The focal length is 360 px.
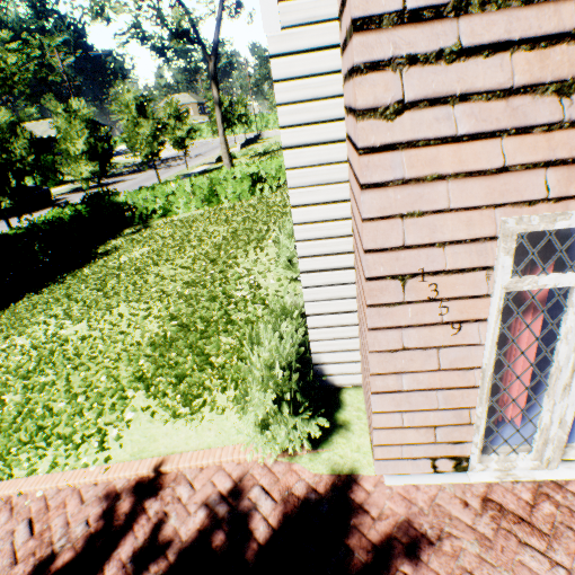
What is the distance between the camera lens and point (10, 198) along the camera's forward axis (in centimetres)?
1483

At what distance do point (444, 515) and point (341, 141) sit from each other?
10.9 ft

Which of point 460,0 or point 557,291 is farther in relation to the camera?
point 557,291

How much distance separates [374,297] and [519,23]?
61.6 inches

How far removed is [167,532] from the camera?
11.4ft

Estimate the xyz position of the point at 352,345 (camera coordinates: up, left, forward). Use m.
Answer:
(-0.64, -0.72, 3.95)

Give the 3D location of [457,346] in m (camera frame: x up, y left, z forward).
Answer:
(-0.42, -1.20, 2.50)

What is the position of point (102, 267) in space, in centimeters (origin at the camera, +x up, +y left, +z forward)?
(65, 614, 1221)

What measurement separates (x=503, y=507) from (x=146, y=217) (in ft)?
60.9

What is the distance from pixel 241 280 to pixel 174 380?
8.68 ft

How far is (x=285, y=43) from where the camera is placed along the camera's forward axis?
2739 mm

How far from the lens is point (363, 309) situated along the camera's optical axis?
2743 millimetres

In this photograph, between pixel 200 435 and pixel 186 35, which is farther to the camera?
pixel 186 35

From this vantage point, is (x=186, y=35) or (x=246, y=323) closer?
(x=246, y=323)

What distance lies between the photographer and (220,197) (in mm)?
17189

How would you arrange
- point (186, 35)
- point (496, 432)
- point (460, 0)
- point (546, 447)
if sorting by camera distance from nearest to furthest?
1. point (460, 0)
2. point (546, 447)
3. point (496, 432)
4. point (186, 35)

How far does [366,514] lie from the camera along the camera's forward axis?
321 cm

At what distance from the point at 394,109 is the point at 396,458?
271 cm

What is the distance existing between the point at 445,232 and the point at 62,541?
4582 mm

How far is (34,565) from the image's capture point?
3539 millimetres

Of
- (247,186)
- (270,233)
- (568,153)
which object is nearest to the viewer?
(568,153)

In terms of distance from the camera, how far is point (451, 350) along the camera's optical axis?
8.26 feet

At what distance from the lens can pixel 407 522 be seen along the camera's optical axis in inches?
121
